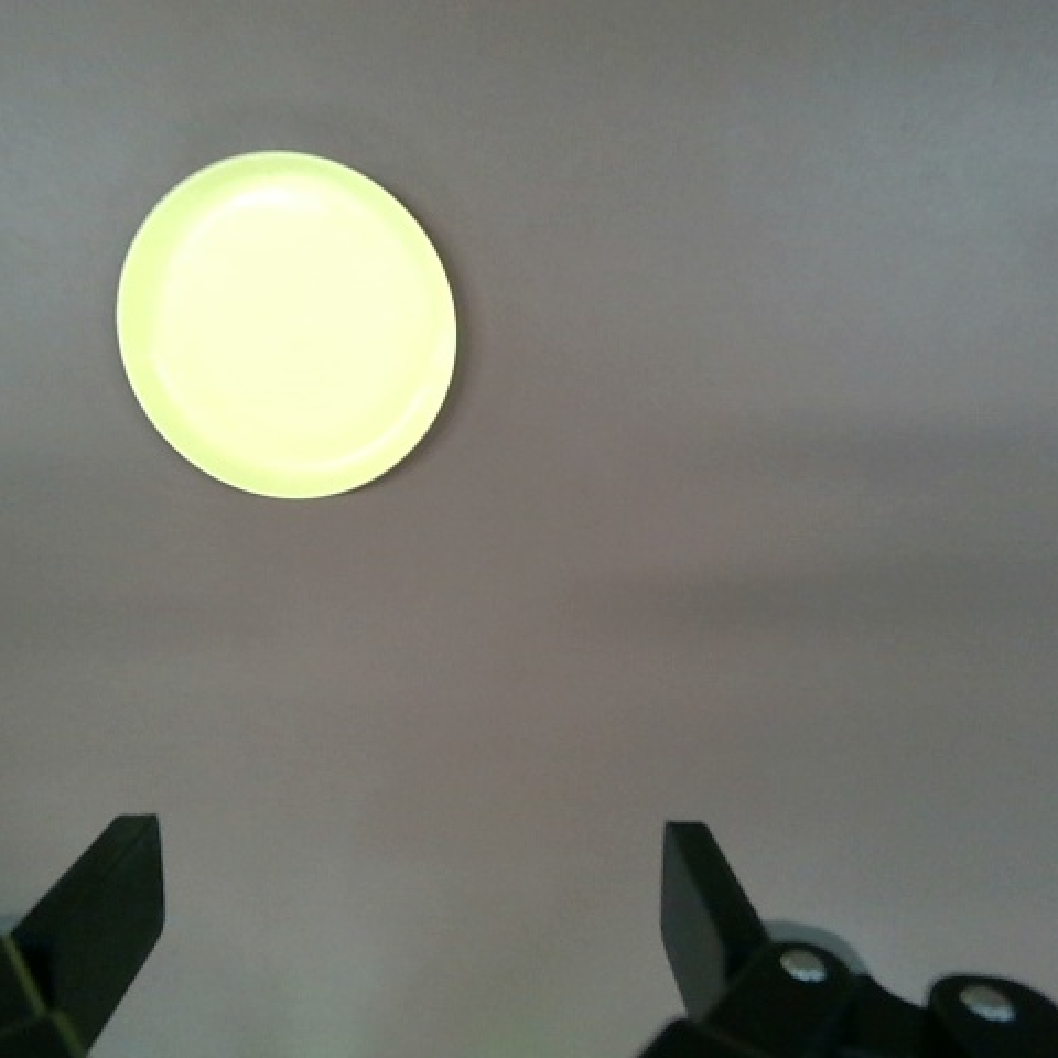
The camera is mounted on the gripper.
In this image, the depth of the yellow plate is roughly 478mm.
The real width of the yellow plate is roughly 187mm.
